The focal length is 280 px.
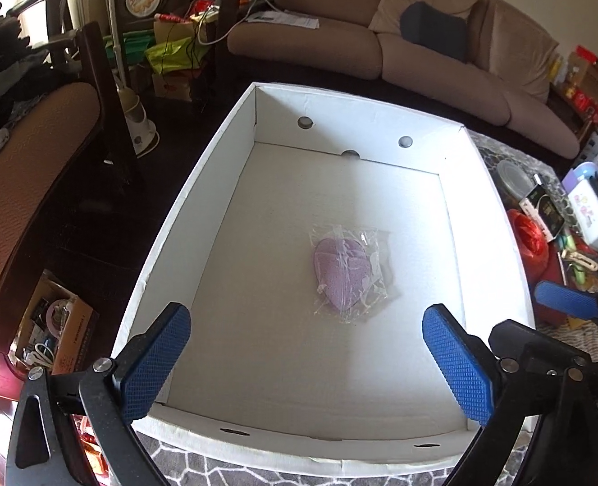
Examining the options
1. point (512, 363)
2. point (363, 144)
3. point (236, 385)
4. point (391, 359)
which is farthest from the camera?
point (363, 144)

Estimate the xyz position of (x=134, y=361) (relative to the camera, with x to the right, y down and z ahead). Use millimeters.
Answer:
(-51, 37, 69)

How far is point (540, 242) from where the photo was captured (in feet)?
0.87

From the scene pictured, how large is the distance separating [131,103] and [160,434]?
111.7cm

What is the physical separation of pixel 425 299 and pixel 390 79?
3.040 feet

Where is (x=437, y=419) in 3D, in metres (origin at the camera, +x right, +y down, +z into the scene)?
(0.138, 0.181, 0.214)

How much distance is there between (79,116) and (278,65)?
2.403 feet

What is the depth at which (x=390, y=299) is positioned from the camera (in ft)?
0.94

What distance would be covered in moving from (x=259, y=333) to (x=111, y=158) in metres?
0.82

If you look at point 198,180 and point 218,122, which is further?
point 218,122

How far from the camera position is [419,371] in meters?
0.24

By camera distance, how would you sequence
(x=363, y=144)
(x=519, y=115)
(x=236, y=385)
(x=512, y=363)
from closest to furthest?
(x=512, y=363) → (x=236, y=385) → (x=363, y=144) → (x=519, y=115)

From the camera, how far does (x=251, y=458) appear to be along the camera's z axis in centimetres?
11.7

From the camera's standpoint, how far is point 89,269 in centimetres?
66.3

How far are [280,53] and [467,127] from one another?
83.2 centimetres

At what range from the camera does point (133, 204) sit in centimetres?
81.2

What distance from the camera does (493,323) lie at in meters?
0.22

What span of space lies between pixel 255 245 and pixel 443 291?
22.7 cm

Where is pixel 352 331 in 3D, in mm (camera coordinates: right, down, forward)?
(52, 88, 265)

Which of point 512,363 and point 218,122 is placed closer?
point 512,363

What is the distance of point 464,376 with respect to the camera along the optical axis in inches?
2.75

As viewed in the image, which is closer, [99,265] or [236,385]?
[236,385]

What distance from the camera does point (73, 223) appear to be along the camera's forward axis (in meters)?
0.73
